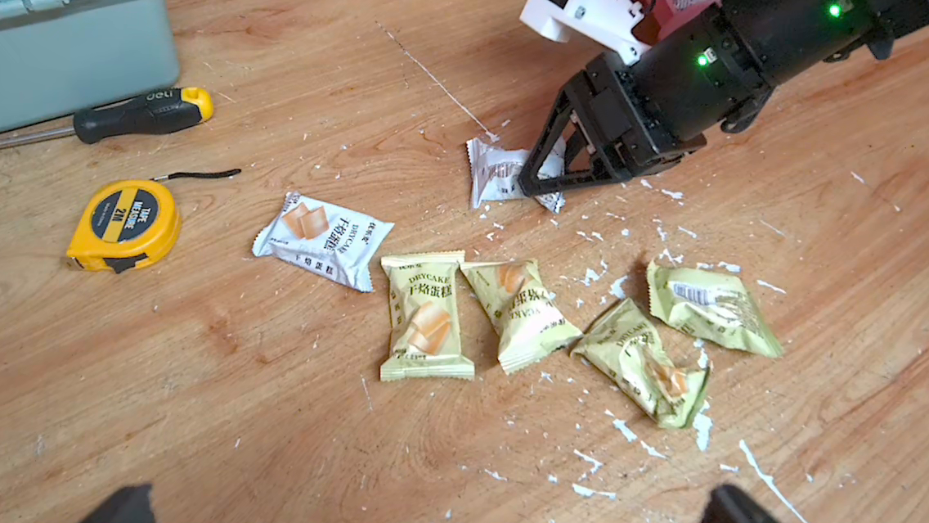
(1) Is a small leftward camera yaw a good way to centre the yellow tape measure?
(A) no
(B) yes
Solution: B
(2) Which object has less sideways clearance from the picture's left border, the white packet at (x=316, y=236) or the yellow tape measure?
(A) the white packet
(B) the yellow tape measure
Solution: B
